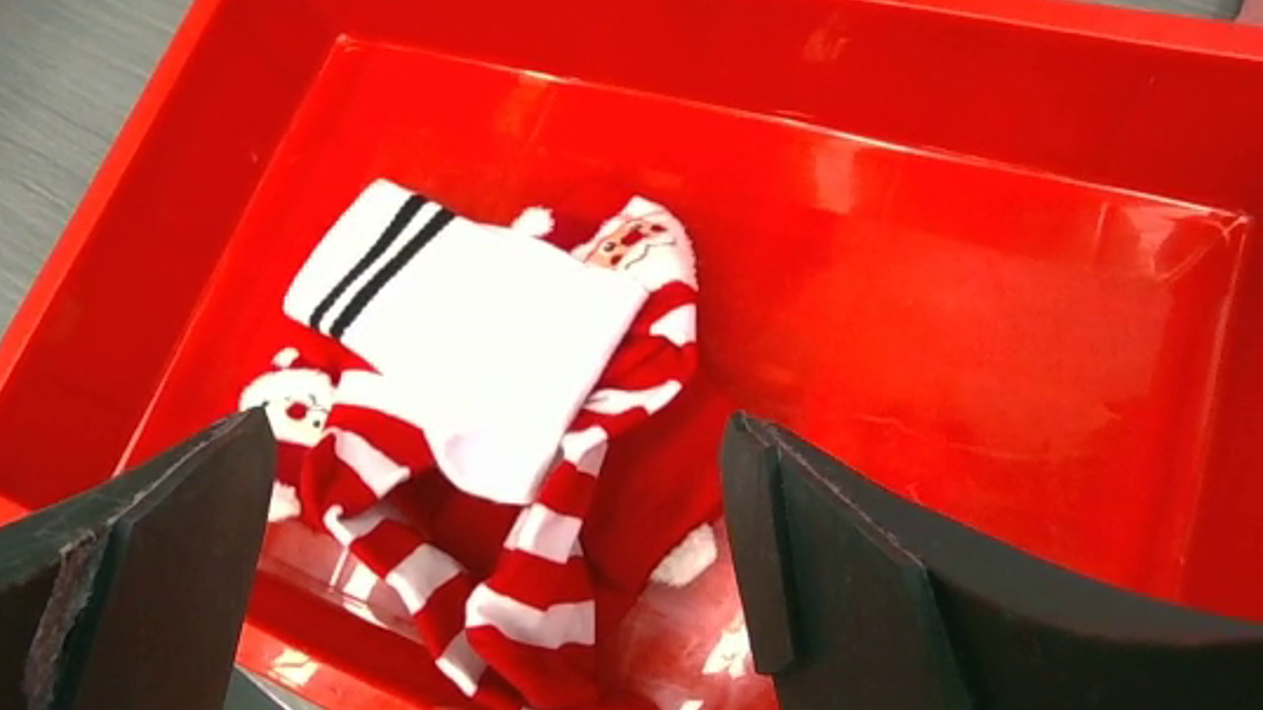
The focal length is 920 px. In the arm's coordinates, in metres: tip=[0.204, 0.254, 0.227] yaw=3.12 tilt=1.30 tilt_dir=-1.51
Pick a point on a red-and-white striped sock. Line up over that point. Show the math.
Red-and-white striped sock: at (535, 593)
Going straight down, the gripper lands at: (660, 608)
Gap right in the picture ≈ -0.029 m
Gap up in the picture ≈ -0.004 m
Picture right, in the arm's axes = (cos(yaw), sin(yaw)) = (cos(3.12), sin(3.12)) = (-1.000, 0.022)
Picture up, in the arm's axes = (-sin(yaw), cos(yaw)) = (-0.022, -1.000)
Move = gap right * picture right + gap up * picture up = -0.029 * (-1.000, 0.022) + (-0.004) * (-0.022, -1.000) = (0.029, 0.003) m
New position = tip + move = (0.204, 0.254) + (0.029, 0.003) = (0.233, 0.257) m
Distance to move = sqrt(0.029^2 + 0.003^2) = 0.029 m
Lined up before moving (within 0.02 m)? 0.029 >= 0.02, so no
